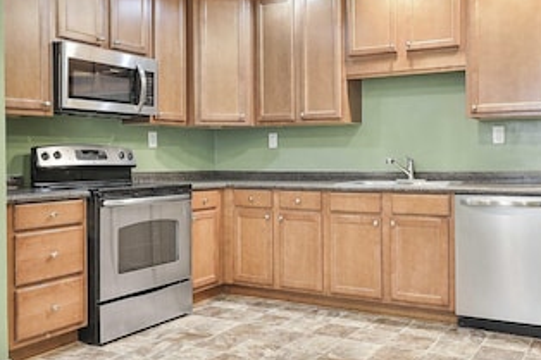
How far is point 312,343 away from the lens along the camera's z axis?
331cm

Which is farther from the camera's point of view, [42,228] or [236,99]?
[236,99]

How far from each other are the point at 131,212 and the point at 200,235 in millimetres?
790

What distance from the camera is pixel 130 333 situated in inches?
141

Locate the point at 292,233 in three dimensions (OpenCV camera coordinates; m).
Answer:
(0.17, 0.38, 4.12)

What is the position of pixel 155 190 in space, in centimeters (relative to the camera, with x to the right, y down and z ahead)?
(-70, 6, 371)

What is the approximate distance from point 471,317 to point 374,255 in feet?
2.39

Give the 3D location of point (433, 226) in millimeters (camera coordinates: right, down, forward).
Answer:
(1034, 294, 3527)

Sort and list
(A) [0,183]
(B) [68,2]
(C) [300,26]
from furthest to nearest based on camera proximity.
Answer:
(C) [300,26]
(B) [68,2]
(A) [0,183]

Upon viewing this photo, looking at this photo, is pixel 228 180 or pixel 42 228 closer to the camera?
pixel 42 228

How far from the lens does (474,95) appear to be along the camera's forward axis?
11.7ft

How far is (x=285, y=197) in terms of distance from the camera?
4129mm

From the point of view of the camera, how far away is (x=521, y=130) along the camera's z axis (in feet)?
12.2

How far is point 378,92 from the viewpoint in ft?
14.3

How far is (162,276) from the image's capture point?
3.80 m

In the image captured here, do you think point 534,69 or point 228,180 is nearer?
point 534,69

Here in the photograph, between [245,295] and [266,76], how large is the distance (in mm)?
1708

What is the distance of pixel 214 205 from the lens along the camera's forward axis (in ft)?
14.3

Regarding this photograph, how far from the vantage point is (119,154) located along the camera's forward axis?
4019mm

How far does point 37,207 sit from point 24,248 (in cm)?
22

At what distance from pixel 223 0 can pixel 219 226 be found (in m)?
1.74

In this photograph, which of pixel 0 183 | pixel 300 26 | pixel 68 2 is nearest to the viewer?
pixel 0 183

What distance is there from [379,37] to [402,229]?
138 centimetres
